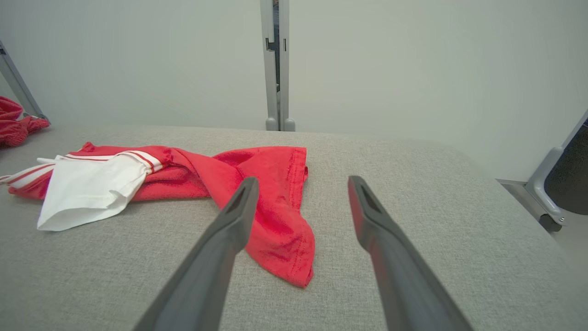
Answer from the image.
Relative to the camera, the garment at (186, 175) sits at a depth of 30.3 cm.
The real width of the white sleeve at (93, 187) is roughly 11.7 cm.
